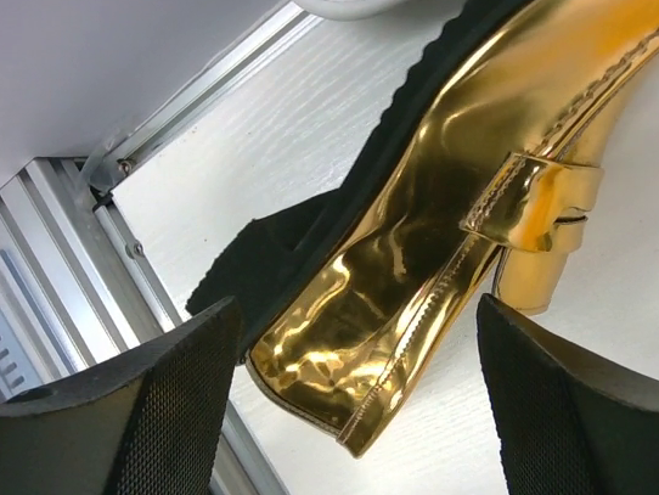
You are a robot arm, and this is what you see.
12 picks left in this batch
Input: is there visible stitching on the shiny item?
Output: Yes, a line of stitching runs along it.
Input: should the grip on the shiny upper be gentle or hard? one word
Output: Gentle
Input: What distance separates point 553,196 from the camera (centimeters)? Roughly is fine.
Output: 14 cm.
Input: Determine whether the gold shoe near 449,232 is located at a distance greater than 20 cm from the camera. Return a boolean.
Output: False
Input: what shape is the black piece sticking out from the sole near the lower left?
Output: It's a chunky, roughly rectangular block.
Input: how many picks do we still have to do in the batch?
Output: 12 picks
